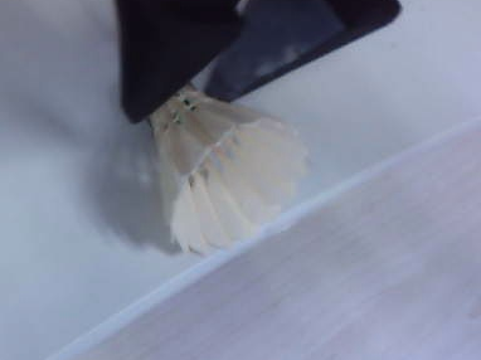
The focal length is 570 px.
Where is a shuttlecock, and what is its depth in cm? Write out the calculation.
Pixel: (232, 164)
Edges: (223, 102), (244, 236)
Span in the image = √((244 − 223)² + (236 − 102)²) = 136 px
Physical span ≈ 5.9 cm
Depth = focal length × physical span / span in the image = 570 × 5.9 / 136 = 24.7 cm
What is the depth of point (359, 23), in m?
0.202
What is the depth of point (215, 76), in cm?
24.5
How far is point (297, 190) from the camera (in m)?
0.274
